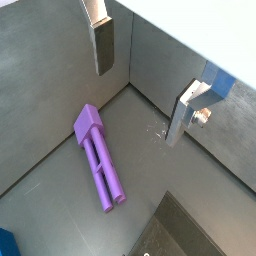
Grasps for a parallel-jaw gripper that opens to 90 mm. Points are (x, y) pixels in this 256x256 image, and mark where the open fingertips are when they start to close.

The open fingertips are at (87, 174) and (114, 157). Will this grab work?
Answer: Yes

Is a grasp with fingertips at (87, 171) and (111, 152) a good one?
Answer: Yes

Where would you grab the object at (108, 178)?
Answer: [[84, 167], [112, 151]]

